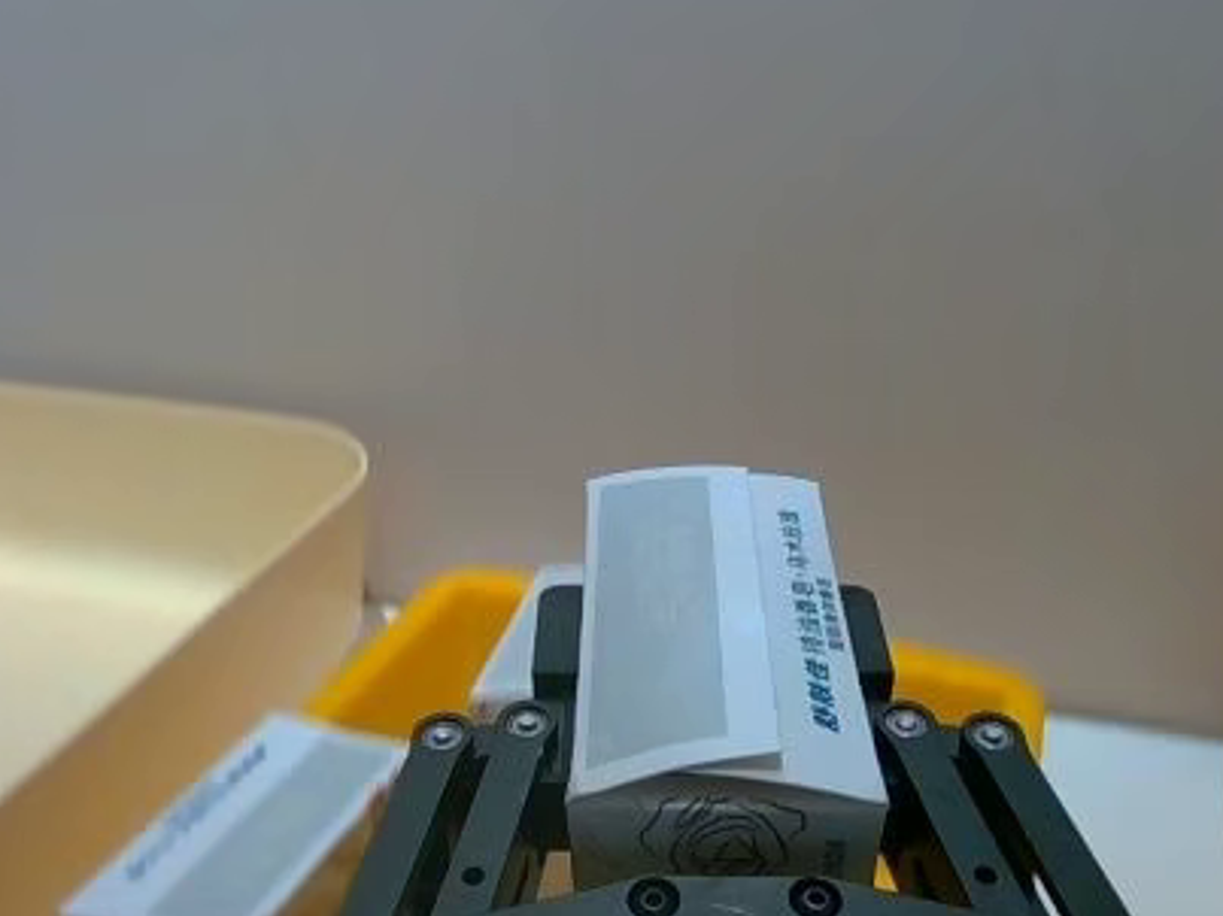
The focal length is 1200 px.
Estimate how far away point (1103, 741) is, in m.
0.414
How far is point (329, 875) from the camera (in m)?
0.207
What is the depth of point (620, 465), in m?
0.444
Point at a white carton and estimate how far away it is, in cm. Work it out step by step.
Position in the image: (723, 759)
Opposite edges: (582, 676), (858, 673)
Size in the image = sqrt((858 - 582)^2 + (676 - 673)^2) = 276 px
True size: about 3.3 cm
Depth = focal length * true size / size in the image = 1200 * 3.3 / 276 = 14.3 cm
